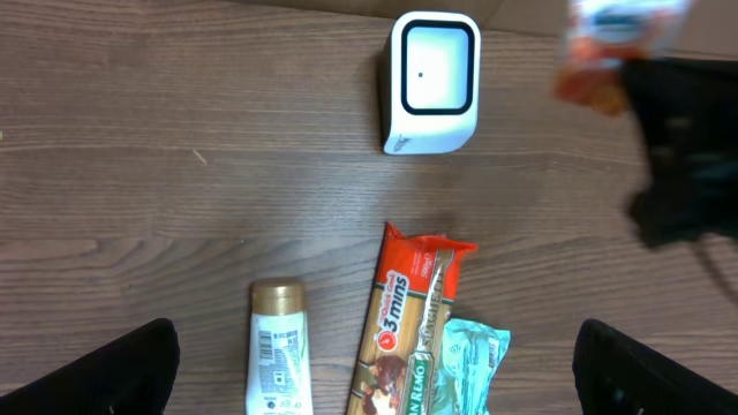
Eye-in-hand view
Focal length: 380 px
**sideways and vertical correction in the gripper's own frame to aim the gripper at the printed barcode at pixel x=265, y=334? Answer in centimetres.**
left by 9.2 and down by 17.2

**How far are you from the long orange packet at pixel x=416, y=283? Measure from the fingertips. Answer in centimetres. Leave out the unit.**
27.1

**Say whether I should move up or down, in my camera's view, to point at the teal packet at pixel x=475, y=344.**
down

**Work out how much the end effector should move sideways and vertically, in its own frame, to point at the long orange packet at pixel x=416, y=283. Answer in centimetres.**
right by 4.5 and down by 15.0

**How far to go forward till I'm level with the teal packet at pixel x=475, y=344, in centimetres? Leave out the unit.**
20.7

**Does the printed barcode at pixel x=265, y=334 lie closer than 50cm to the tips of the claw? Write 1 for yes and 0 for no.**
1

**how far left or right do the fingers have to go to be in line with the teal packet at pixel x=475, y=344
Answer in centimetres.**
right by 10.6

